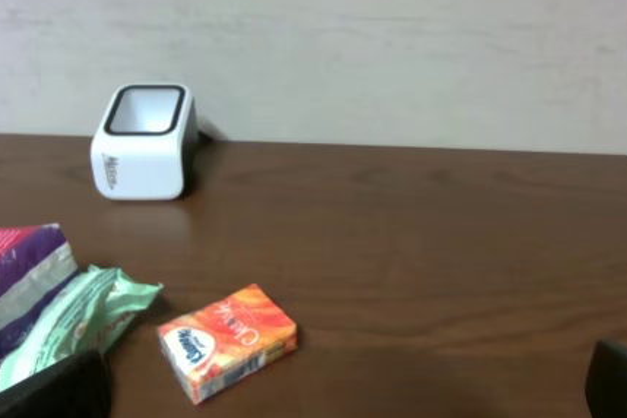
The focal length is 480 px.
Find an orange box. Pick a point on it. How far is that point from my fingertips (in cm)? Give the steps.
Where the fingertips would meet: at (339, 391), depth ≈ 9.5 cm
Orange box: at (222, 341), depth ≈ 28.5 cm
Forward = object depth - fingertip depth = 28.5 - 9.5 = 19.0 cm
Right of the fingertips ≈ -7.1 cm
Down from the fingertips ≈ 4.0 cm
Distance = sqrt(forward^2 + right^2 + down^2) = sqrt(19.0^2 + (-7.1)^2 + 4.0^2) = 20.7 cm
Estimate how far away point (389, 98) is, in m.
0.584
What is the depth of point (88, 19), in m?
0.550
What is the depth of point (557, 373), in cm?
30.3
